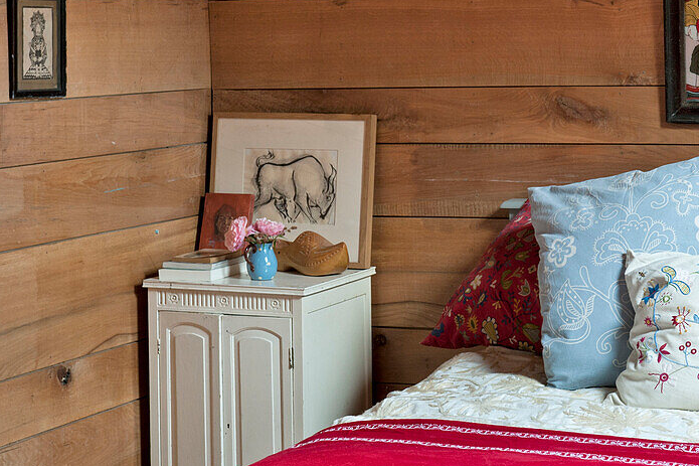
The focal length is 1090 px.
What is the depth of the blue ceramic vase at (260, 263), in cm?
273.4
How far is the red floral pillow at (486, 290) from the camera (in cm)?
238.3
